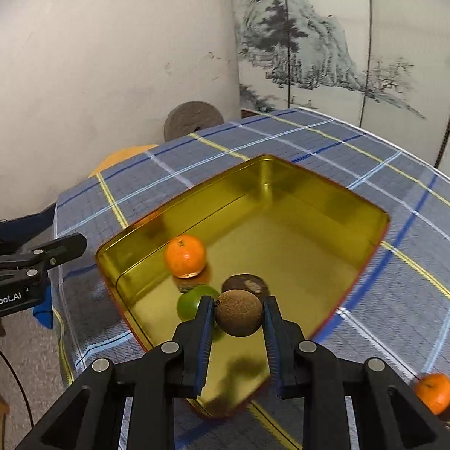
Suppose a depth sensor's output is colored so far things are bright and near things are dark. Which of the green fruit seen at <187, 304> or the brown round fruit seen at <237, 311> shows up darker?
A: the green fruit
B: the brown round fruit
B
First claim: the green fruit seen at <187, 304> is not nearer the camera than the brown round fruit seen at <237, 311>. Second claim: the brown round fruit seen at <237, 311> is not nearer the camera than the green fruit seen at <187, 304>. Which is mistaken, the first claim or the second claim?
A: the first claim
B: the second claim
B
